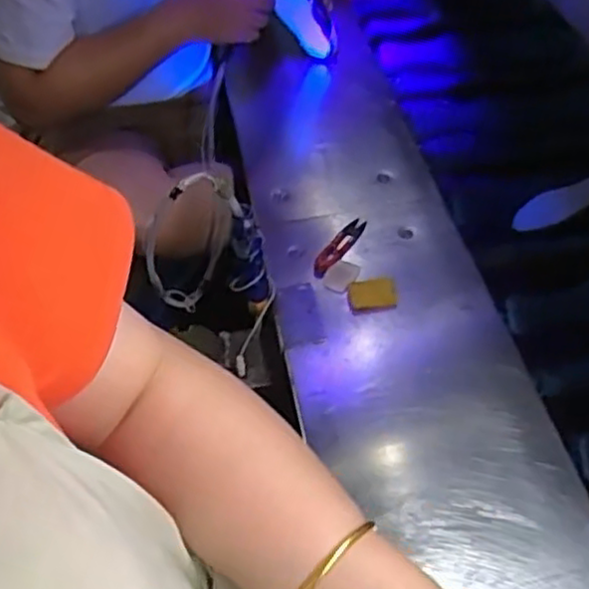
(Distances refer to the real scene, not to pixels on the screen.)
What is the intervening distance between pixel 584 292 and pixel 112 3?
720 millimetres

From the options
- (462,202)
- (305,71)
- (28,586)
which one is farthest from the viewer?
(305,71)

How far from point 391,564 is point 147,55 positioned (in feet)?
2.963

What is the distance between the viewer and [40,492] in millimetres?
205

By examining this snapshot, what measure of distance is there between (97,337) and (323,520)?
12.8cm

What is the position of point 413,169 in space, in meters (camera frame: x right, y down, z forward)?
(0.159, -0.167, 0.939)

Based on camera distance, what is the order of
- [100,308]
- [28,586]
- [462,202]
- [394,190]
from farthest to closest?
[462,202], [394,190], [100,308], [28,586]

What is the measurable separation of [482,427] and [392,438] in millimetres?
89

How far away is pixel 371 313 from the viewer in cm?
78.6

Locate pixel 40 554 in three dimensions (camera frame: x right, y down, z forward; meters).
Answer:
(-0.069, 0.071, 0.194)

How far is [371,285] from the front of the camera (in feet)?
2.644

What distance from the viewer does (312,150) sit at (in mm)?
975

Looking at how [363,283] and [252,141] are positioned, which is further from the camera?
[252,141]

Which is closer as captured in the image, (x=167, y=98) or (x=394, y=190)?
(x=394, y=190)

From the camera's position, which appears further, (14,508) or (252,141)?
(252,141)

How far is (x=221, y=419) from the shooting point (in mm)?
333

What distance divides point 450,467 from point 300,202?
0.414m

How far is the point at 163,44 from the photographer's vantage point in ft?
3.328

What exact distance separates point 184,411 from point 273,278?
1.653 ft

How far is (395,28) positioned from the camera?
1273 mm

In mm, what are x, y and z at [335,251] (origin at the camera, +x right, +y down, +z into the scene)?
(50, -52, 846)

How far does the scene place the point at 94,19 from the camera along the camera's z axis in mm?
961

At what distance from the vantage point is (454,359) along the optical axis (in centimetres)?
74.1
